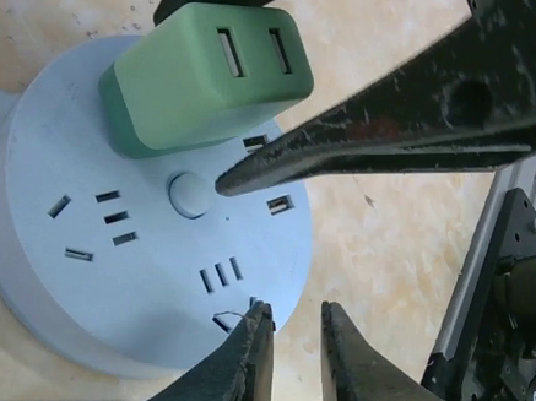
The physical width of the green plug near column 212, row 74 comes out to 3.6 cm.
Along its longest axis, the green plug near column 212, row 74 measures 5.8 cm.
